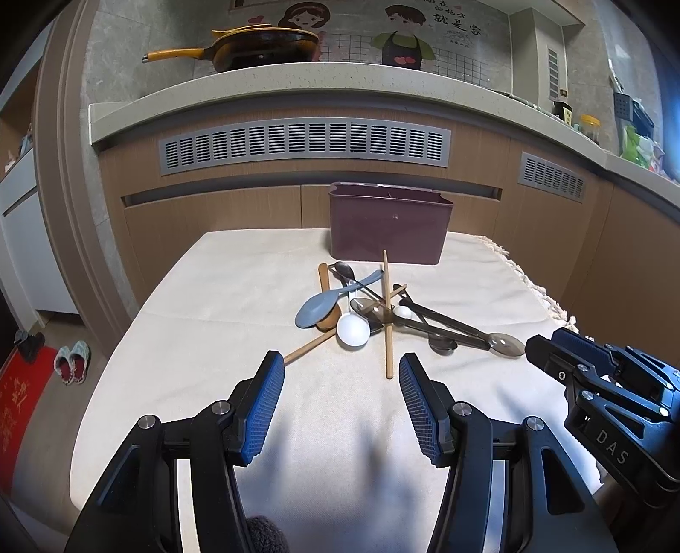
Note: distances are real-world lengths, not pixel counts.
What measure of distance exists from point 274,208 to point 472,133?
0.439 m

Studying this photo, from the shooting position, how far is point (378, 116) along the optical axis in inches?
16.64

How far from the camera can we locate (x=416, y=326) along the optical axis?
27.2 cm

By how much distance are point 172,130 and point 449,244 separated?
0.613 metres

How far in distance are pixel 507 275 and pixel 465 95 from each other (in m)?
0.351

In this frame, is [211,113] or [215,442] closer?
[215,442]

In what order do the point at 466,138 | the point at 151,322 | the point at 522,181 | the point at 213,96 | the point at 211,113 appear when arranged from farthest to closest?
the point at 522,181 > the point at 466,138 > the point at 211,113 > the point at 213,96 > the point at 151,322

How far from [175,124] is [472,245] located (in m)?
0.663

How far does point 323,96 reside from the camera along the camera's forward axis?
39.8cm

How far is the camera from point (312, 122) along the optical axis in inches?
16.64

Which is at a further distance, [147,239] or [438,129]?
[147,239]

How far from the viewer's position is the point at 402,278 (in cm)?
38.0

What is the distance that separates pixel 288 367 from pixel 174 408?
0.120 meters

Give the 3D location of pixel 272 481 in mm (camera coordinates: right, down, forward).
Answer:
(-49, 146, 141)

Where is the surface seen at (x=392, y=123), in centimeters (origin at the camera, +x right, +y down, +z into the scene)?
(9.8, -29.0, 42.9)

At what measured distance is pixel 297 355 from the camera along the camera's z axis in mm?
246

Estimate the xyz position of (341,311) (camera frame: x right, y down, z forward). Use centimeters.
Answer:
(0.2, 4.1, 31.2)

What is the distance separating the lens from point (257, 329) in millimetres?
279

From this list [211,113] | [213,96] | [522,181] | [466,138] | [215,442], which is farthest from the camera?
[522,181]

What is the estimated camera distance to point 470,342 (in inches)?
10.24

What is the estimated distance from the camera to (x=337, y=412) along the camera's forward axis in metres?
0.197

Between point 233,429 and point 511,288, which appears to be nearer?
point 233,429

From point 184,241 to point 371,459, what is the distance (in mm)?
572
